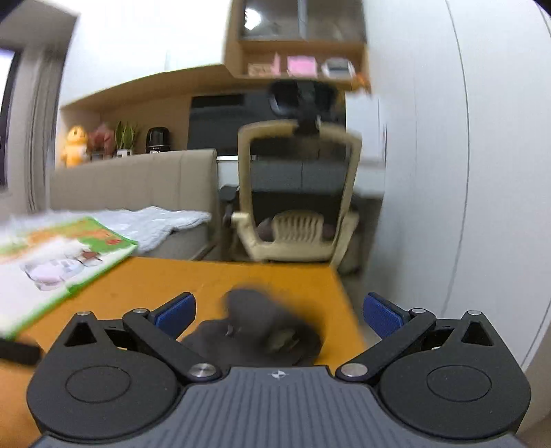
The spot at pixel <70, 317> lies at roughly 13 inches from the camera.
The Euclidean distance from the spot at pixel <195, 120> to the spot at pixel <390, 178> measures 50 inches.
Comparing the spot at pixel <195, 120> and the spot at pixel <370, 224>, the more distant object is the spot at pixel <195, 120>.
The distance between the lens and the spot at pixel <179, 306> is 4 inches.
